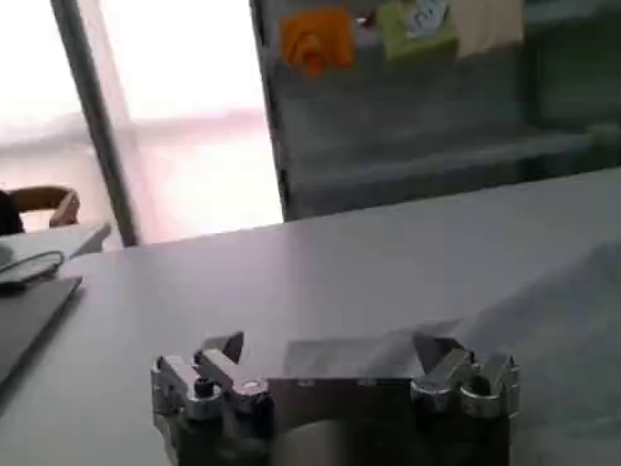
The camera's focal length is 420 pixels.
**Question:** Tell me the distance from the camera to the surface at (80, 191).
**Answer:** 1.72 meters

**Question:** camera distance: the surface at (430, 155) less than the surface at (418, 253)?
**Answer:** nope

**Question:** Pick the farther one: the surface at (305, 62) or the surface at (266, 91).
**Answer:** the surface at (266, 91)

